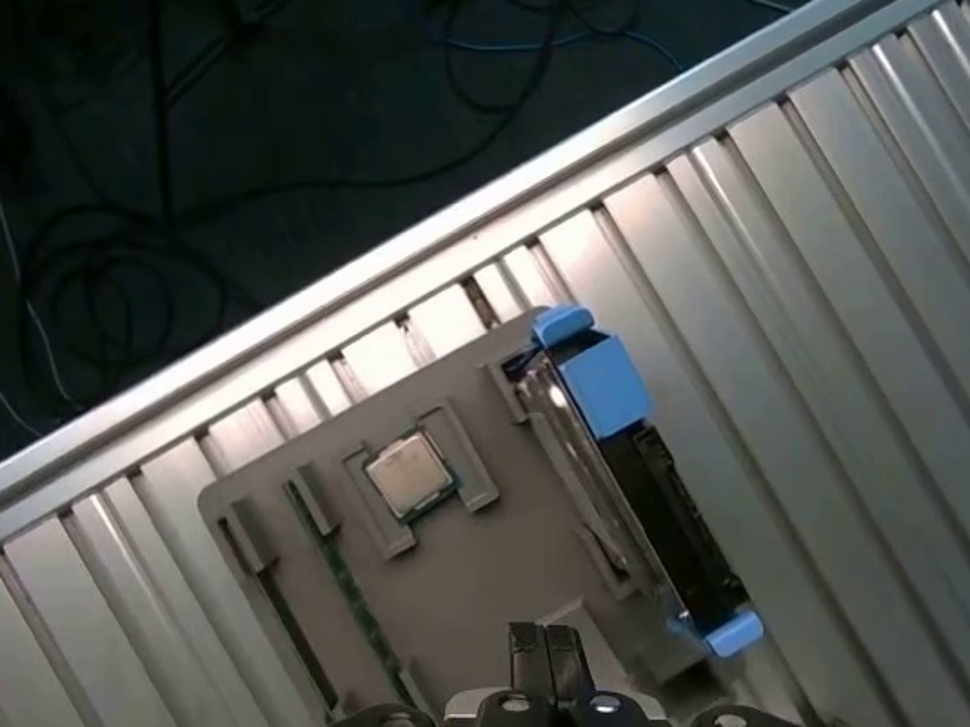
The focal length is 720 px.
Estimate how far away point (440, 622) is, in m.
0.361
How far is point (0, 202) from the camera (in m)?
1.219
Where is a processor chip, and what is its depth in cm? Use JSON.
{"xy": [409, 473], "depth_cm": 35.3}
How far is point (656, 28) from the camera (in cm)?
126.9
